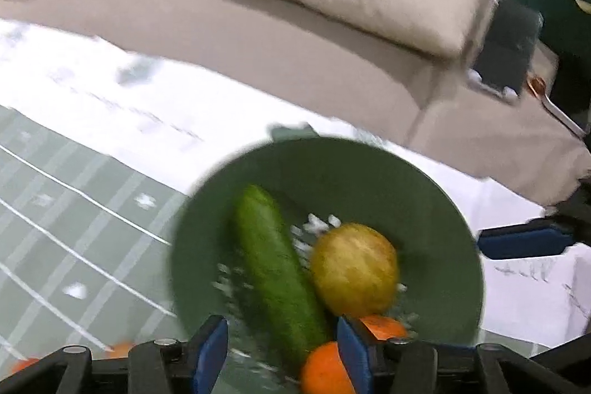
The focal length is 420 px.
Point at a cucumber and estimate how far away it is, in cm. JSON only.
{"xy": [296, 321], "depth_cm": 25.3}
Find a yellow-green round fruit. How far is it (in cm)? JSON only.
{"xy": [355, 271], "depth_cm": 25.5}
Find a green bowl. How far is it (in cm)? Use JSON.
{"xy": [318, 178], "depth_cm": 30.7}
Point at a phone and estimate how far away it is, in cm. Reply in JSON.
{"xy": [501, 67], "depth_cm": 43.7}
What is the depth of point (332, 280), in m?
0.259
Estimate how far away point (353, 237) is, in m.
0.263
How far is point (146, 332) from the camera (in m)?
0.283
